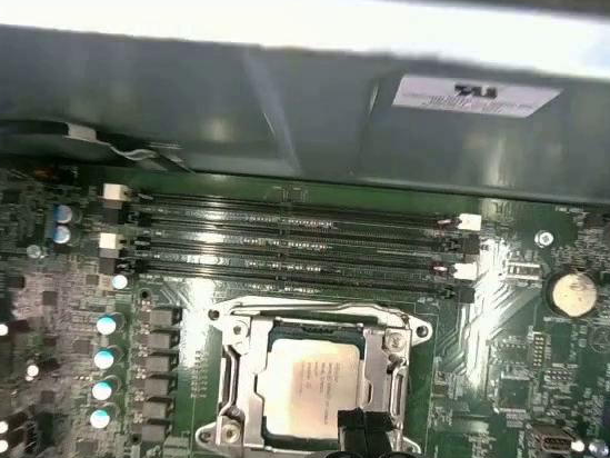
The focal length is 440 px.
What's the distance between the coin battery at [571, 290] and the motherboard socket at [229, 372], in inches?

Best guess: 6.3 inches.

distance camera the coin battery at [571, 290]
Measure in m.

It's 0.198 meters away.

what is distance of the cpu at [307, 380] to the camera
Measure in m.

It's roughly 0.195 meters from the lens.

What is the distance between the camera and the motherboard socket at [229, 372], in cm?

Looks like 19.7 centimeters.

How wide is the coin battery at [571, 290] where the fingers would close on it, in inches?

About 0.9 inches, judging by the image.

